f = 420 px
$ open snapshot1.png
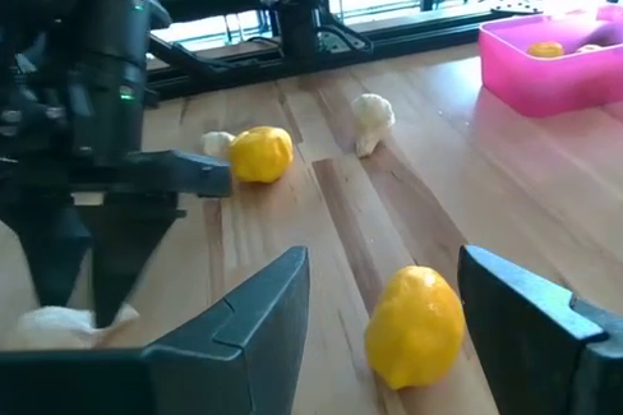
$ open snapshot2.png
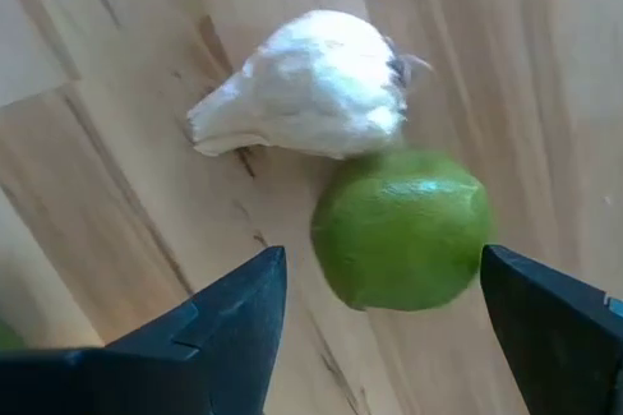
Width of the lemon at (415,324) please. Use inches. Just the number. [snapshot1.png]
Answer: 1.9
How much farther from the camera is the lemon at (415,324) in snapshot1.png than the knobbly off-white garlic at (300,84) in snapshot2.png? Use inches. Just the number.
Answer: 4.3
